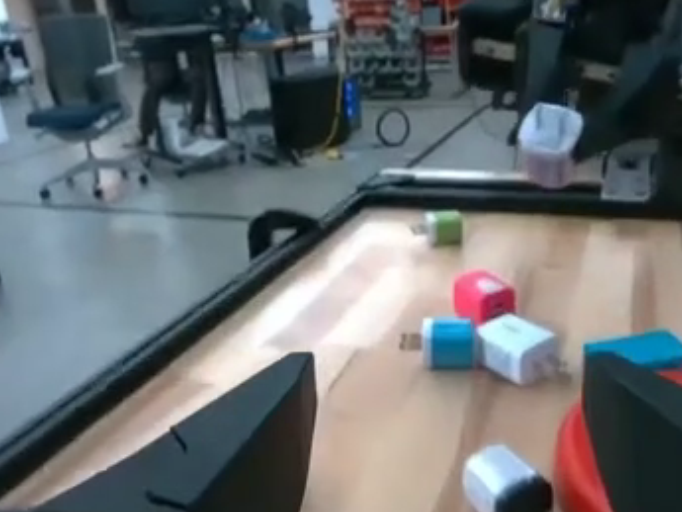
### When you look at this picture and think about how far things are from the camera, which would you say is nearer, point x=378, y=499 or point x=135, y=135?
Point x=378, y=499.

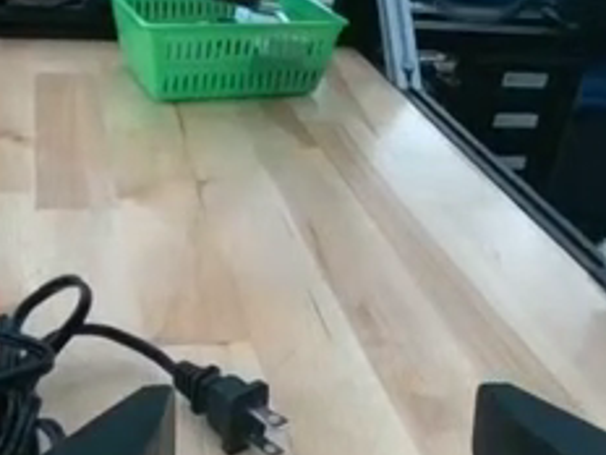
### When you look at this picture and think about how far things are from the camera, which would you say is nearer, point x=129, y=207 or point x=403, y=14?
Point x=129, y=207.

